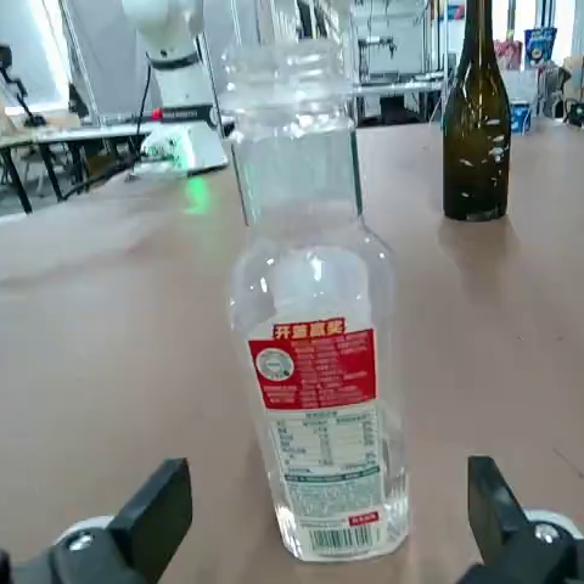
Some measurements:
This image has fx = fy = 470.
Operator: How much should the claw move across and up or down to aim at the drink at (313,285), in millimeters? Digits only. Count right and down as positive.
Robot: -6, -58
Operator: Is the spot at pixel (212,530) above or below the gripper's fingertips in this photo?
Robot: below
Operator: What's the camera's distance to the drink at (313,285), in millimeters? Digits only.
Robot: 147
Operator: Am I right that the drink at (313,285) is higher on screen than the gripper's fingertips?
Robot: yes
